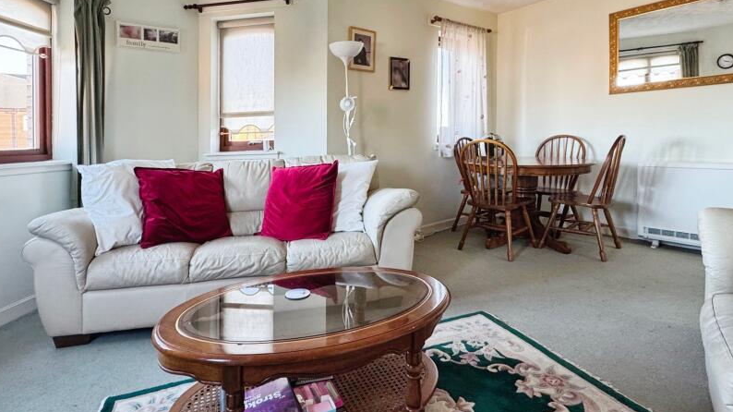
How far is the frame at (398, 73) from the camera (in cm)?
354.9
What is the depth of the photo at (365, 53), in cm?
328.8
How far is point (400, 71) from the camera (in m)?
3.54
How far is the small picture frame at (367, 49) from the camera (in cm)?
328.8
